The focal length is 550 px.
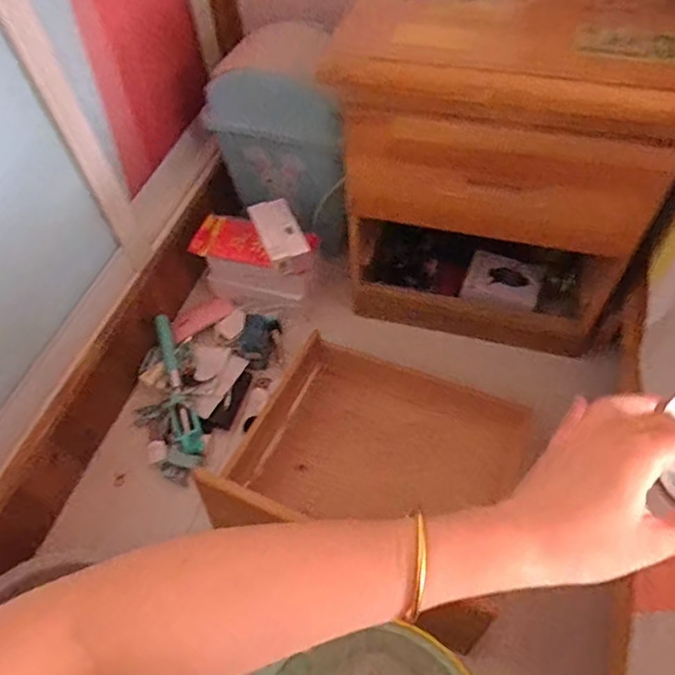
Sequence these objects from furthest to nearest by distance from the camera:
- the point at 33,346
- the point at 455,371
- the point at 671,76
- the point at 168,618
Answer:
the point at 455,371 > the point at 33,346 > the point at 671,76 > the point at 168,618

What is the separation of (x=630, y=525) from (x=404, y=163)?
0.540 meters

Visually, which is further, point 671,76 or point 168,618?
point 671,76

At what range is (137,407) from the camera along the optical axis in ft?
2.912

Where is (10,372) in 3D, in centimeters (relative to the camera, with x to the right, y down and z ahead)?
(-41.1, 4.4, 68.8)

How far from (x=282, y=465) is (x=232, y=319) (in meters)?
0.276

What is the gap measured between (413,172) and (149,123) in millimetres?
522

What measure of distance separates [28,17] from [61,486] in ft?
2.064

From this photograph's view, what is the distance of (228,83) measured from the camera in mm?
844

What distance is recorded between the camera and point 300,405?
2.896 feet

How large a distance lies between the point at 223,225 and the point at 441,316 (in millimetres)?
419

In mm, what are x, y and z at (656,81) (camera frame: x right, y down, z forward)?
(320, -257, 550)

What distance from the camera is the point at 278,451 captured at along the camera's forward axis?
87.7cm

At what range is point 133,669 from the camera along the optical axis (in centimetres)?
25.3

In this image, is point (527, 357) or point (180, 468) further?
point (527, 357)

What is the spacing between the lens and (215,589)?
10.82 inches

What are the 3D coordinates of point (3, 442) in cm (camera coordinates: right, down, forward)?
(-41.8, 13.1, 68.7)

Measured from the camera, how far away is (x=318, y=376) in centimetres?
88.9

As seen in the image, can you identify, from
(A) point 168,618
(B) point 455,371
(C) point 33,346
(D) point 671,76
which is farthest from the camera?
(B) point 455,371

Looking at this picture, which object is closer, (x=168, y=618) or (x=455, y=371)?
(x=168, y=618)

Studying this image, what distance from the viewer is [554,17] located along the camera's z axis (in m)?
0.700

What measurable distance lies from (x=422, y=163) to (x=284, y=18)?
47.6cm

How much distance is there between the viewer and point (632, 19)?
61.8 cm
